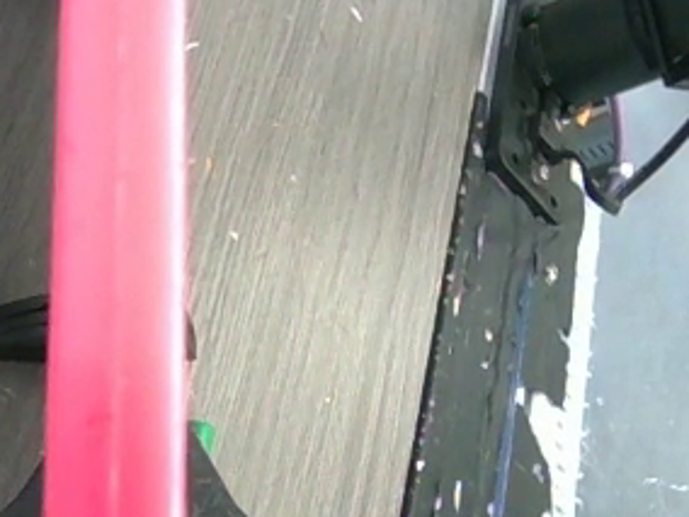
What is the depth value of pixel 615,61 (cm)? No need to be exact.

61 cm or so.

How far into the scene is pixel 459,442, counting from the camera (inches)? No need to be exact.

Somewhere near 20 in.

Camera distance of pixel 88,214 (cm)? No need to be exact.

Looks like 6 cm.

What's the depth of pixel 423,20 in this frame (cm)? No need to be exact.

57 cm or so.

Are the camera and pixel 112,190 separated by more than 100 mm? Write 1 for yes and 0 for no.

0

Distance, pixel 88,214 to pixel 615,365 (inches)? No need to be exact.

That's roughly 24 in.

